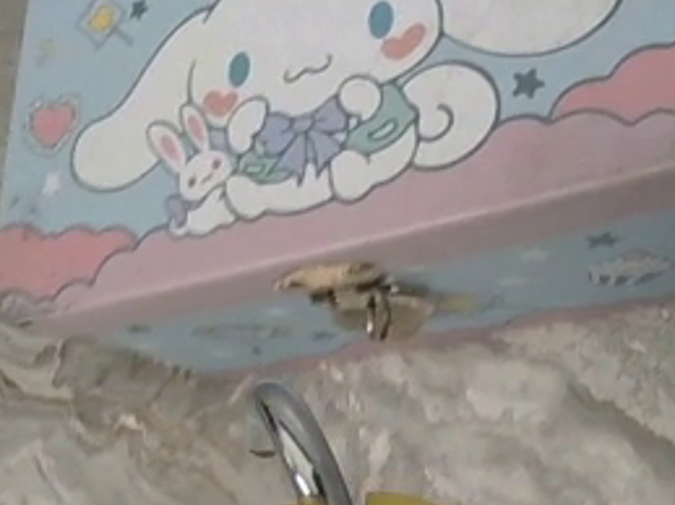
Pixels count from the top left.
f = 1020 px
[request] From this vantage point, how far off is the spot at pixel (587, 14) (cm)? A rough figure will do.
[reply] 17 cm
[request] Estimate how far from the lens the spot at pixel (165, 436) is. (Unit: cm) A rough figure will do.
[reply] 29 cm
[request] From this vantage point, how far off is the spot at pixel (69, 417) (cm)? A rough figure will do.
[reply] 32 cm
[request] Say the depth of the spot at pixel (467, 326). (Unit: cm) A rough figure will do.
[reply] 24 cm
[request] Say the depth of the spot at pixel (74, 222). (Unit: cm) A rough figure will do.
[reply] 23 cm
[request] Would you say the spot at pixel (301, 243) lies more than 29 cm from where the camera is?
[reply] no
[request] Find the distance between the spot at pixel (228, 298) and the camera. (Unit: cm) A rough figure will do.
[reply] 21 cm
